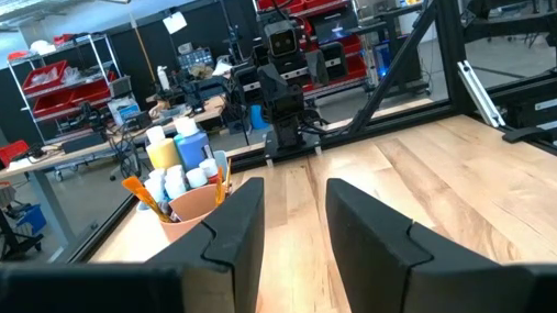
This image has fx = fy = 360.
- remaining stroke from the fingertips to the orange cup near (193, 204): 21.1 cm
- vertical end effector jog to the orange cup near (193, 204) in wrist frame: down by 13.0 cm
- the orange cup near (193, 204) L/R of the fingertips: left
